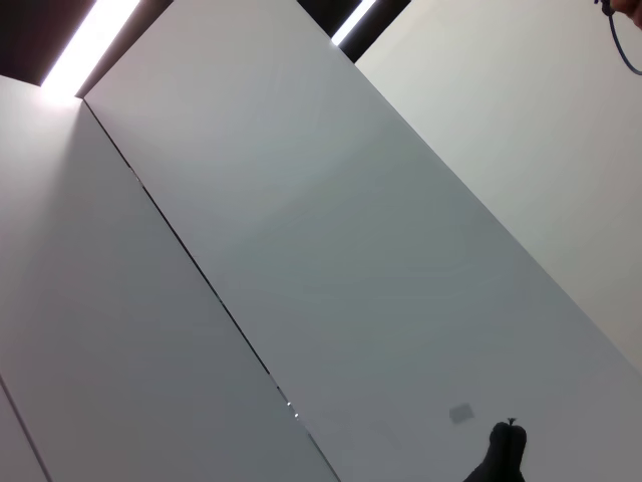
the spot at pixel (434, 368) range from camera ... 807 millimeters
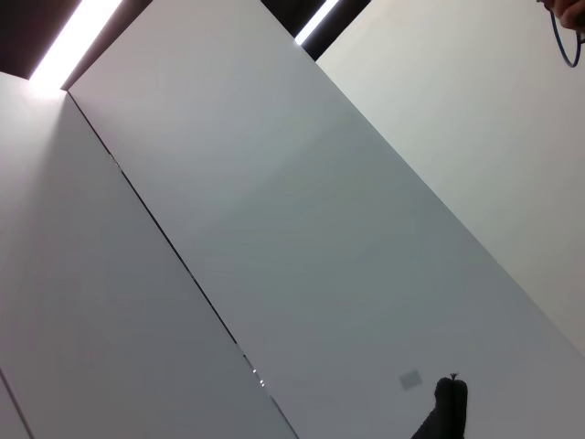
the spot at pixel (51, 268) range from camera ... 750 millimeters
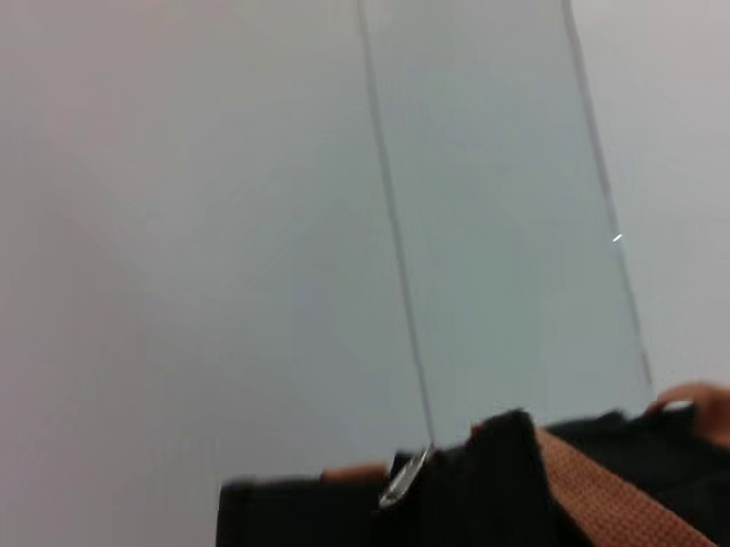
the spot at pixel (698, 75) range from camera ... 772 millimeters
